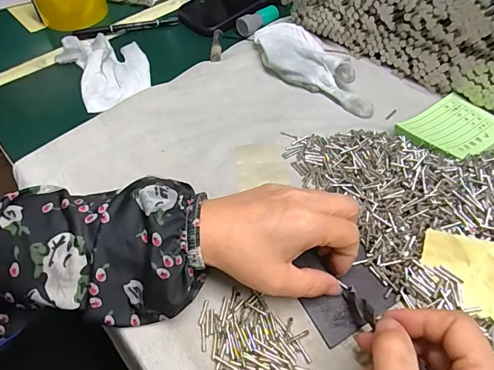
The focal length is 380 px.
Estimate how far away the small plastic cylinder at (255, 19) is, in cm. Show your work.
Opposite edges: (237, 32), (277, 8)
Real size ≈ 6.2 cm
Apparent size = sqrt((277 - 237)^2 + (32 - 8)^2) = 47 px
Depth = focal length * real size / apparent size = 380 * 6.2 / 47 = 50.1 cm
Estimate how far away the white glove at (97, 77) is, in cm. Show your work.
Opposite edges: (55, 60), (149, 61)
Real size ≈ 11.3 cm
Apparent size = sqrt((149 - 55)^2 + (61 - 60)^2) = 94 px
Depth = focal length * real size / apparent size = 380 * 11.3 / 94 = 45.7 cm
